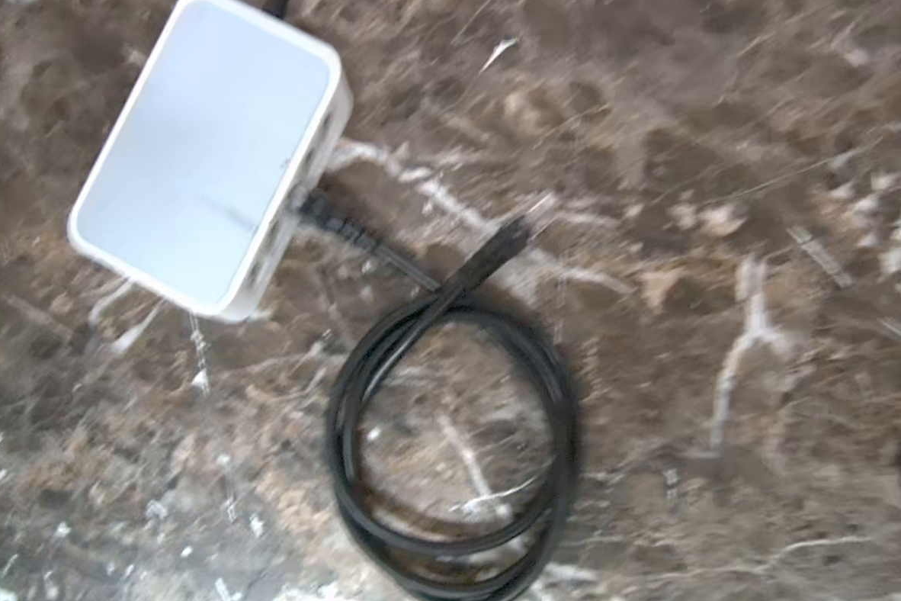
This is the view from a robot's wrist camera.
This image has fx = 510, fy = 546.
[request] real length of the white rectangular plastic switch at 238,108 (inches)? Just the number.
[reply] 4.2
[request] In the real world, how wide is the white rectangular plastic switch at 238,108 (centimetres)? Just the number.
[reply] 7.5
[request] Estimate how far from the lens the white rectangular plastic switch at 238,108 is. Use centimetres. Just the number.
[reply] 19.3
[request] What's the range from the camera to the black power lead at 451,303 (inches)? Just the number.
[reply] 7.9
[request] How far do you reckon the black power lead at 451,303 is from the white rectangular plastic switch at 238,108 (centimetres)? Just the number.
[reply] 10.6
